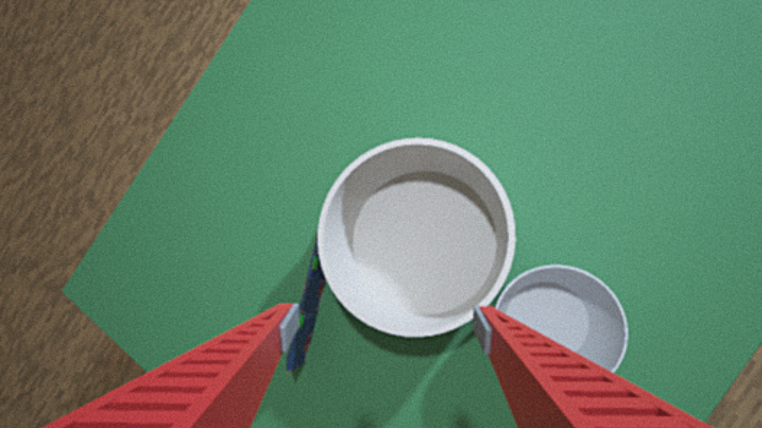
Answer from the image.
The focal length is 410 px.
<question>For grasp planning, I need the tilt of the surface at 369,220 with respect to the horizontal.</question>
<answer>0 deg</answer>
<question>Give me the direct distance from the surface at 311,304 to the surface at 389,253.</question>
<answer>9.3 cm</answer>
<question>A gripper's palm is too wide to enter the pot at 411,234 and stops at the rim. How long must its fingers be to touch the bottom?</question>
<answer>7.0 cm</answer>
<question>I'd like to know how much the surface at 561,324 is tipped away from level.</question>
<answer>0 deg</answer>
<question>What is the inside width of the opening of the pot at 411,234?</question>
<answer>15.7 cm</answer>
